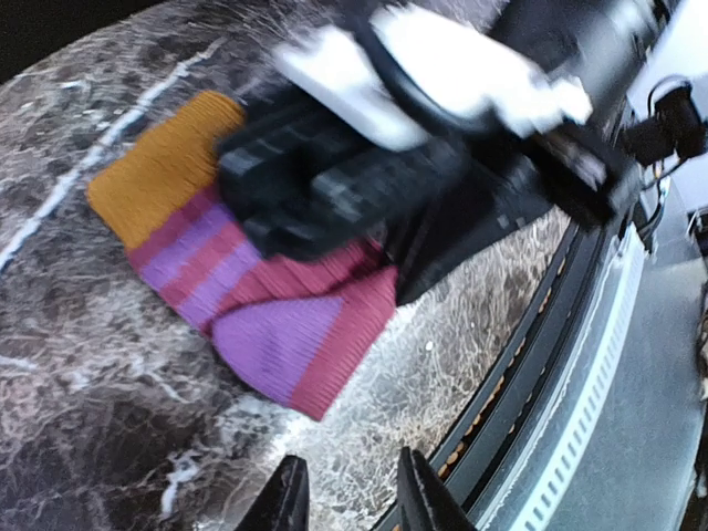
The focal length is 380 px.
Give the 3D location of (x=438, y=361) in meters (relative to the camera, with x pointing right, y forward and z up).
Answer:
(0.049, 0.190, -0.049)

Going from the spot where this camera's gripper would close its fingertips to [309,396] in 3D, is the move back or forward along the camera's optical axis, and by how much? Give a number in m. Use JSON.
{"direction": "forward", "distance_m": 0.041}

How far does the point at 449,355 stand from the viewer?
194 mm

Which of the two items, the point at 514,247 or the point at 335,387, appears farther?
the point at 514,247

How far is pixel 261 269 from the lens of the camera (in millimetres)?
144

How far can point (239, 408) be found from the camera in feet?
0.467

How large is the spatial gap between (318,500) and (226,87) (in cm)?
20.2

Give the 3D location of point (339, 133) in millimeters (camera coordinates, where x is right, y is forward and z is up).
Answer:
(-1, 63, 23)

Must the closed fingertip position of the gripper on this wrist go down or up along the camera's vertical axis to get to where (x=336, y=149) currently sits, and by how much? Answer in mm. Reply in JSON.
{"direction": "up", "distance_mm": 71}

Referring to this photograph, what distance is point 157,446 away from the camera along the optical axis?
4.89 inches

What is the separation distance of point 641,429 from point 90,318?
448mm

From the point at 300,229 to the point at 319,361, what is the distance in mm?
83

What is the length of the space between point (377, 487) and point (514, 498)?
0.331 ft

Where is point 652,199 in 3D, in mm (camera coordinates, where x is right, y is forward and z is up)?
(422, 399, 93)

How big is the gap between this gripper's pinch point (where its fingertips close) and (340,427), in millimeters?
71

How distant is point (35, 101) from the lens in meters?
0.127

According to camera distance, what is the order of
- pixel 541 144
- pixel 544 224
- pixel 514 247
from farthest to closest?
pixel 544 224 > pixel 514 247 > pixel 541 144

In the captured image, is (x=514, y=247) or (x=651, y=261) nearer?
(x=514, y=247)

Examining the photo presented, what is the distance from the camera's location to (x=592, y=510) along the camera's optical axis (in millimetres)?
221

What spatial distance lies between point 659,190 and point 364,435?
21.11 inches

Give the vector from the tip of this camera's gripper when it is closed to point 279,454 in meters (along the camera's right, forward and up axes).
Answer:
(-0.030, 0.054, -0.026)

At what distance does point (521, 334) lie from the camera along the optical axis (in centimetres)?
22.2

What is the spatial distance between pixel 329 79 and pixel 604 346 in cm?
31.4

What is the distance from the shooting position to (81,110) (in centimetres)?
13.7

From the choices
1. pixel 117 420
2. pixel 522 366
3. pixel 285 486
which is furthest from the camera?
pixel 522 366

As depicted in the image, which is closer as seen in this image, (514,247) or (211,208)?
(211,208)

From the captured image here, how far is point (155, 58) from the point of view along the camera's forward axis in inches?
6.25
